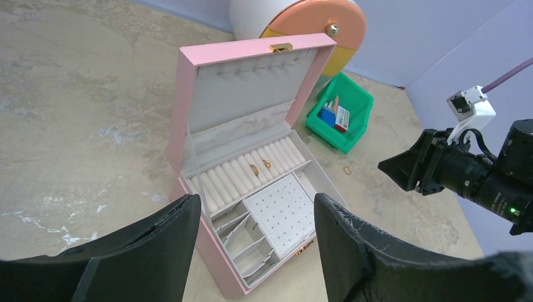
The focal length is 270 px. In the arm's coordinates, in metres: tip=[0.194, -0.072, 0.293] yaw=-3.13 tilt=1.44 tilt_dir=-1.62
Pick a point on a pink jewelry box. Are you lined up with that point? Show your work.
Pink jewelry box: at (243, 162)
Where the gripper would land if it went straight down: (172, 278)
Offset right in the picture: about 0.066 m
Offset up in the picture: about 0.163 m
Picture right, in the arm's axes = (cos(yaw), sin(yaw)) = (cos(-3.13), sin(-3.13)) = (-1.000, -0.012)
Picture up, in the arm's axes = (-sin(yaw), cos(yaw)) = (0.012, -1.000)
Move = offset right * picture right + offset up * picture up = 0.066 * (-1.000, -0.012) + 0.163 * (0.012, -1.000) = (-0.064, -0.164) m
Goal = tip + move = (0.194, -0.072) + (-0.064, -0.164) = (0.130, -0.236) m
Length of the move = sqrt((-0.064)^2 + (-0.164)^2) = 0.176 m
Lined up (within 0.02 m)? 0.176 >= 0.02, so no
